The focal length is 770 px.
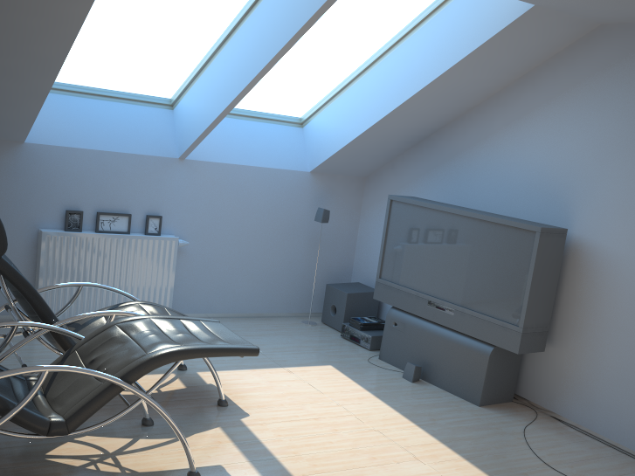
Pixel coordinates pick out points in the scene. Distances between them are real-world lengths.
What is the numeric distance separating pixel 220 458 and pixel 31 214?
3.18 m

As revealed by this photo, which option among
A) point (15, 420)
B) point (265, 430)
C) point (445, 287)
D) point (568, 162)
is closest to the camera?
point (15, 420)

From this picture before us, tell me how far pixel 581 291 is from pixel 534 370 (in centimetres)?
78

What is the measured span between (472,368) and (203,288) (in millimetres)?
2784

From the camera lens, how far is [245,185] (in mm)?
7474

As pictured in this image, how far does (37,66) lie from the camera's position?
533cm

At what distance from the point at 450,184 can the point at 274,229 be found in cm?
181

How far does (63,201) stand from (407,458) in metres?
3.71

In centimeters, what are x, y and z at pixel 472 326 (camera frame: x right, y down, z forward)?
(122, 69, 603)

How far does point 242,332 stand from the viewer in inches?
282

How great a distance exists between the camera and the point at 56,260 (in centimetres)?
657

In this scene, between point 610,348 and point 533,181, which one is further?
point 533,181

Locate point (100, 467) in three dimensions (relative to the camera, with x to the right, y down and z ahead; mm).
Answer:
(-1158, 1223, 4084)

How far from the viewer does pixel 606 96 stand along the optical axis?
5618mm

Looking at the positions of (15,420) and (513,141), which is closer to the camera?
(15,420)

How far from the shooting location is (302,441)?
15.7 ft

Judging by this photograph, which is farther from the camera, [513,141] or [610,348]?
[513,141]

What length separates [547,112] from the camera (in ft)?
20.0

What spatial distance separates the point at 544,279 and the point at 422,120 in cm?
199

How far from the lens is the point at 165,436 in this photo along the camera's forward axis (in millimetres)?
4599

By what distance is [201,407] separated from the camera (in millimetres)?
5140

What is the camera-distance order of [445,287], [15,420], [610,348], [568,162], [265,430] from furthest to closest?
[445,287] → [568,162] → [610,348] → [265,430] → [15,420]

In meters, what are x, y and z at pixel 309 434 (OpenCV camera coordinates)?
(-0.05, 1.26, 4.91)
